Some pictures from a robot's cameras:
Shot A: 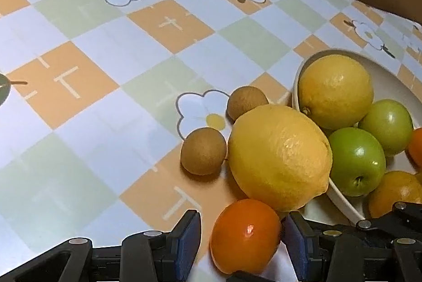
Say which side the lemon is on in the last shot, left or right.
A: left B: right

B: right

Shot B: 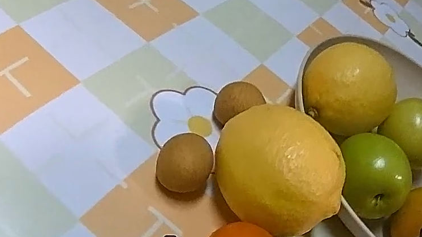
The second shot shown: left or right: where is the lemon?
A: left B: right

B: right

